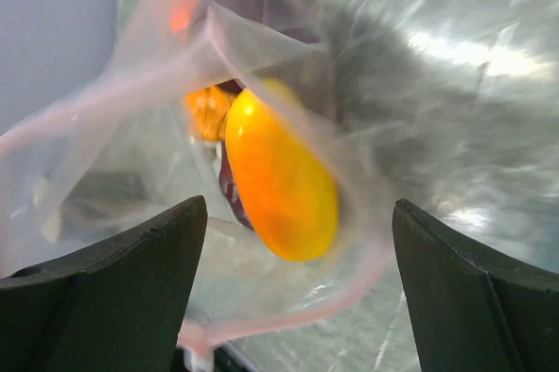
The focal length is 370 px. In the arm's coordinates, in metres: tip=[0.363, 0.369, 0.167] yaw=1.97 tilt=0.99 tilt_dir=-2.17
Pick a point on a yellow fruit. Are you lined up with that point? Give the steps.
Yellow fruit: pixel (288, 194)
Where the gripper would land if it went straight down: (437, 172)
Error right in the picture ≈ -0.056 m
Error up in the picture ≈ -0.010 m
Picture right, in the arm's axes = (cos(yaw), sin(yaw)) = (cos(1.97), sin(1.97)) = (-0.389, 0.921)
Picture up, in the arm's axes = (-sin(yaw), cos(yaw)) = (-0.921, -0.389)
Move = error right × picture right + error up × picture up = -0.056 × (-0.389, 0.921) + (-0.010) × (-0.921, -0.389) = (0.031, -0.048) m
Goal = tip + move = (0.363, 0.369) + (0.031, -0.048) = (0.394, 0.321) m
Length of the move = √(0.031² + (-0.048)²) = 0.057 m
Lined up (within 0.02 m)? 0.057 ≥ 0.02, so no
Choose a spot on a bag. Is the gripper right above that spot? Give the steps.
Bag: pixel (213, 94)
Where the gripper would land if it went straight down: (437, 172)
Error right in the picture ≈ -0.152 m
Error up in the picture ≈ 0.057 m
Picture right, in the arm's axes = (cos(yaw), sin(yaw)) = (cos(1.97), sin(1.97)) = (-0.389, 0.921)
Picture up, in the arm's axes = (-sin(yaw), cos(yaw)) = (-0.921, -0.389)
Move = error right × picture right + error up × picture up = -0.152 × (-0.389, 0.921) + 0.057 × (-0.921, -0.389) = (0.007, -0.162) m
Goal = tip + move = (0.363, 0.369) + (0.007, -0.162) = (0.370, 0.207) m
Length of the move = √(0.007² + (-0.162)²) = 0.162 m
Lined up (within 0.02 m)? 0.162 ≥ 0.02, so no
